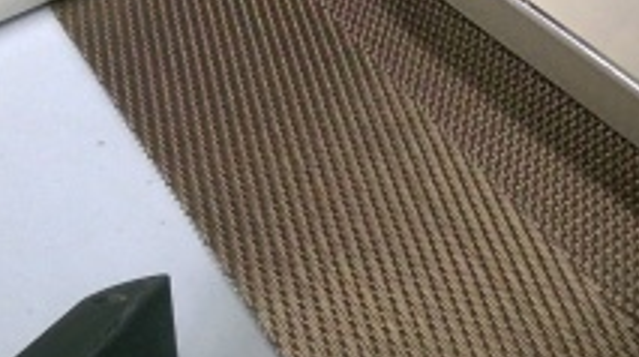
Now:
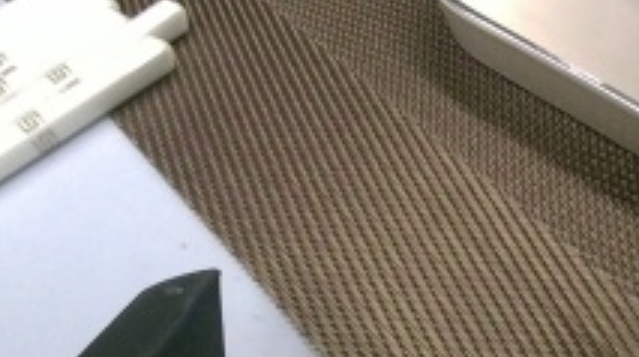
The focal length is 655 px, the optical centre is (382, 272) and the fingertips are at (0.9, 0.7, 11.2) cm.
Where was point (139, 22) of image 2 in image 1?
out of view
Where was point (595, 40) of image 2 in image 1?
out of view
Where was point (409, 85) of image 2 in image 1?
[366, 14]
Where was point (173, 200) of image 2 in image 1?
[101, 98]
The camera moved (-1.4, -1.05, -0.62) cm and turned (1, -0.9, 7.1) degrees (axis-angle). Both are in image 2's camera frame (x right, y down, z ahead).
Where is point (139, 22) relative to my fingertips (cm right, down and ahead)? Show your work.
Match in image 1: out of view, so can't triangulate
Estimated depth ≈ 15.6 cm
Right of the camera = (x − centre x) × depth ÷ focal length = (139 − 382) × 15.6 ÷ 655 = -5.8 cm
Down from the camera = (y − centre y) × depth ÷ focal length = (22 − 272) × 15.6 ÷ 655 = -6.0 cm
Offset = (right, down, depth) − fingertips = (-5.8, -6.0, 15.6) − (0.9, 0.7, 11.2) = (-6.7, -6.7, 4.4) cm
Between the fingers? no
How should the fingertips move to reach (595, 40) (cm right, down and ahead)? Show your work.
Match in image 1: out of view, so can't triangulate
Estimated depth ≈ 15.0 cm
Right of the camera = (x − centre x) × depth ÷ focal length = (595 − 382) × 15.0 ÷ 655 = 4.9 cm
Down from the camera = (y − centre y) × depth ÷ focal length = (40 − 272) × 15.0 ÷ 655 = -5.3 cm
Offset = (right, down, depth) − fingertips = (4.9, -5.3, 15.0) − (0.9, 0.7, 11.2) = (4.0, -6.0, 3.8) cm
Between the fingers? no
